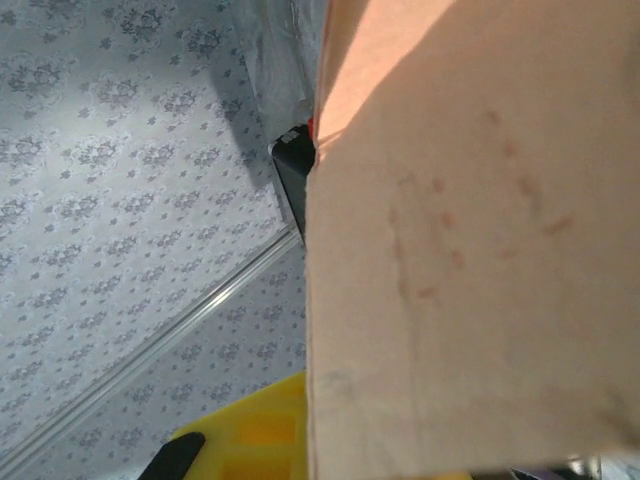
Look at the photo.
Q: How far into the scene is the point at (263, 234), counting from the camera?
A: Roughly 93.9 cm.
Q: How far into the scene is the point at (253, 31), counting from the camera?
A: Roughly 46.5 cm.
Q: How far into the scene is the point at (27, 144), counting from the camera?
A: Roughly 44.4 cm.
